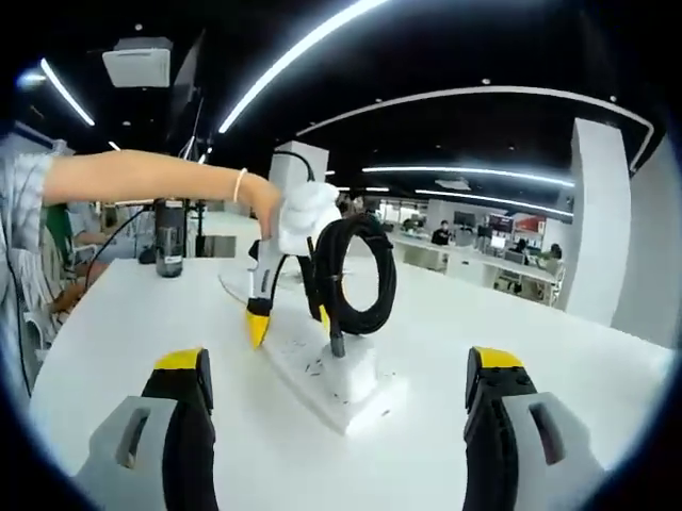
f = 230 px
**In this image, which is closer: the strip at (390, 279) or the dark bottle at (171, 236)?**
The strip.

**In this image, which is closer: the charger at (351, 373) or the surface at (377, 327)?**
The charger at (351, 373).

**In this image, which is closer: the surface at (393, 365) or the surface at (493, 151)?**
The surface at (393, 365).

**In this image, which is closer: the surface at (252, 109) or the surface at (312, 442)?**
The surface at (312, 442).

